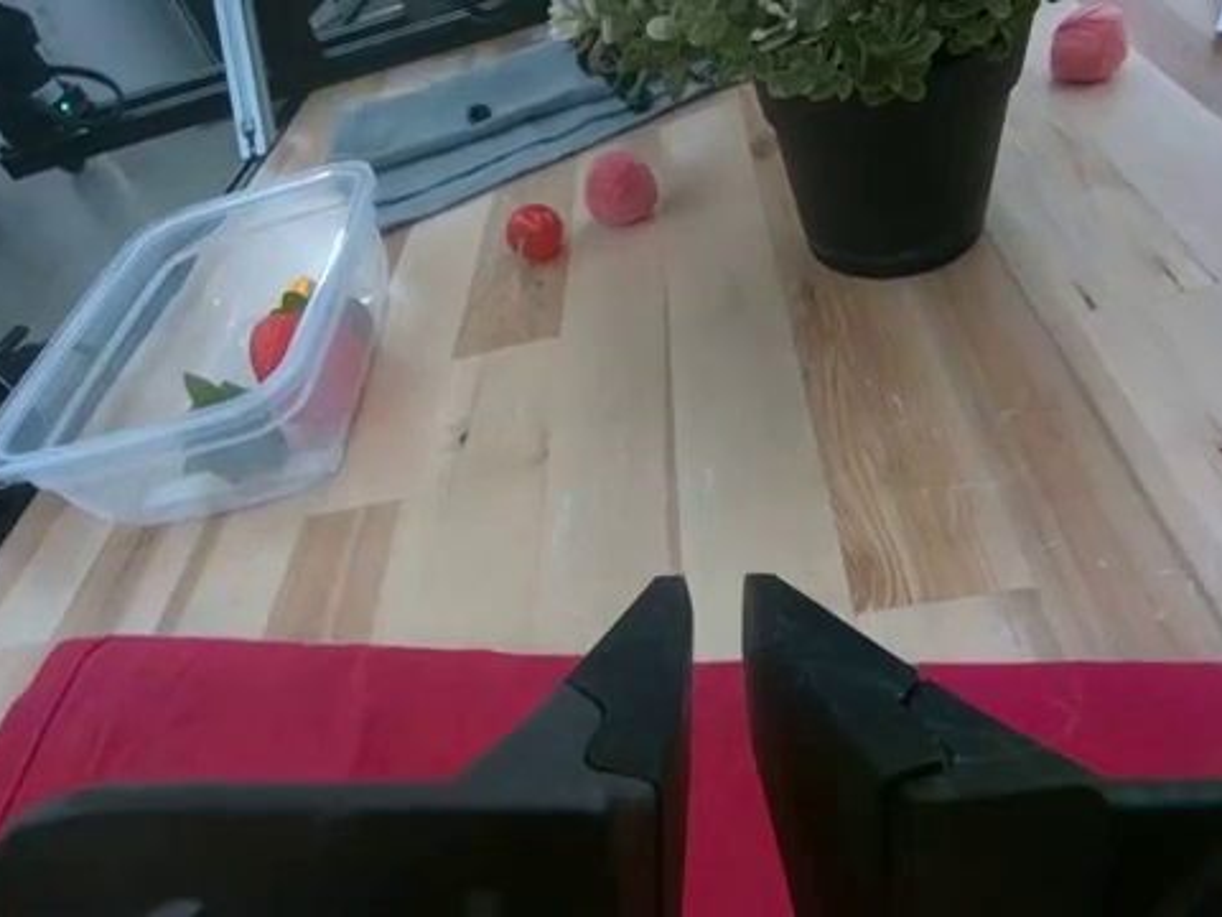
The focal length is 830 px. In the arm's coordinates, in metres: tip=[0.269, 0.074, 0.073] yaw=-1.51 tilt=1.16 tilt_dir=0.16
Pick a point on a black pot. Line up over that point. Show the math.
Black pot: at (892, 164)
Going straight down, the gripper lands at: (787, 859)
Error right in the picture ≈ 0.062 m
Error up in the picture ≈ 0.185 m
Picture right, in the arm's axes = (cos(yaw), sin(yaw)) = (cos(-1.51), sin(-1.51)) = (0.061, -0.998)
Picture up, in the arm's axes = (-sin(yaw), cos(yaw)) = (0.998, 0.061)
Move = error right · picture right + error up · picture up = 0.062 · (0.061, -0.998) + 0.185 · (0.998, 0.061) = (0.188, -0.051) m
New position = tip + move = (0.269, 0.074) + (0.188, -0.051) = (0.457, 0.023) m
Length of the move = √(0.188² + (-0.051)²) = 0.195 m
Lined up to begin with (within 0.02 m)? 0.195 ≥ 0.02, so no
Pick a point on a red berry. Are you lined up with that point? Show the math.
Red berry: at (535, 233)
Going straight down, the gripper lands at: (787, 859)
Error right in the picture ≈ -0.073 m
Error up in the picture ≈ 0.263 m
Picture right, in the arm's axes = (cos(yaw), sin(yaw)) = (cos(-1.51), sin(-1.51)) = (0.061, -0.998)
Picture up, in the arm's axes = (-sin(yaw), cos(yaw)) = (0.998, 0.061)
Move = error right · picture right + error up · picture up = -0.073 · (0.061, -0.998) + 0.263 · (0.998, 0.061) = (0.258, 0.089) m
New position = tip + move = (0.269, 0.074) + (0.258, 0.089) = (0.527, 0.163) m
Length of the move = √(0.258² + 0.089²) = 0.273 m
Lined up (within 0.02 m)? 0.273 ≥ 0.02, so no
